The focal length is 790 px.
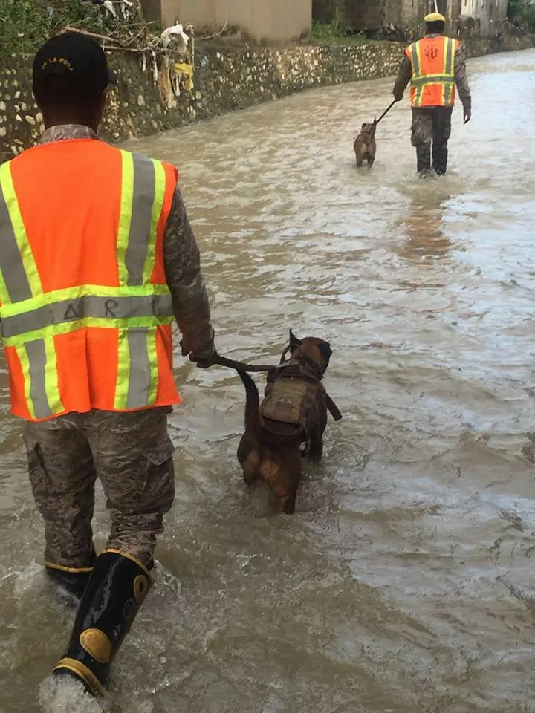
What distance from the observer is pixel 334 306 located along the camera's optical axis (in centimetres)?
578

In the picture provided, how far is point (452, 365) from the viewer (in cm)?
474

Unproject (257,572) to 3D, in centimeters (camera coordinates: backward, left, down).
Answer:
(-298, 4, 81)

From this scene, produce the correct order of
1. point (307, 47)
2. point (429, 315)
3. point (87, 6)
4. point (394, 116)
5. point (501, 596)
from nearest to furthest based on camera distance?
1. point (501, 596)
2. point (429, 315)
3. point (87, 6)
4. point (394, 116)
5. point (307, 47)

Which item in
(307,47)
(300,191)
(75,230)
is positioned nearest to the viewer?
(75,230)

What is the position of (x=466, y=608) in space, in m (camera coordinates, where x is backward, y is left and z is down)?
(-2.77, -0.70, 0.88)

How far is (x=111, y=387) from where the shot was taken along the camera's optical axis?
7.36 feet

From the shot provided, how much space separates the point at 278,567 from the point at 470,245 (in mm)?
4819

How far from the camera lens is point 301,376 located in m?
3.49

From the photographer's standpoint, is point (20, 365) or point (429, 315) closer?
point (20, 365)

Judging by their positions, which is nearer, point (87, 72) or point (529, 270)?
point (87, 72)

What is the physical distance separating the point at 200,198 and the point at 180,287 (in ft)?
23.0

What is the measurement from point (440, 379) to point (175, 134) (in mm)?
10718

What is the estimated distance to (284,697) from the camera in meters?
2.40

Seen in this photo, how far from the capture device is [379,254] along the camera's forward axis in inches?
272

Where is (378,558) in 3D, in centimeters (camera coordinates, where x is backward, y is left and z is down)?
(-306, -43, 78)

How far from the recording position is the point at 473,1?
114 feet

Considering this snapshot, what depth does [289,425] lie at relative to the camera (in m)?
3.16

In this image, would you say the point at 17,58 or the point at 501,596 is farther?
the point at 17,58

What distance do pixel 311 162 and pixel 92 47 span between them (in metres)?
9.46

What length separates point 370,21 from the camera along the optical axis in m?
25.9

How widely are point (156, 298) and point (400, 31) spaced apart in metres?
26.5

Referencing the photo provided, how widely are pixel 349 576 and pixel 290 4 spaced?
65.3 ft
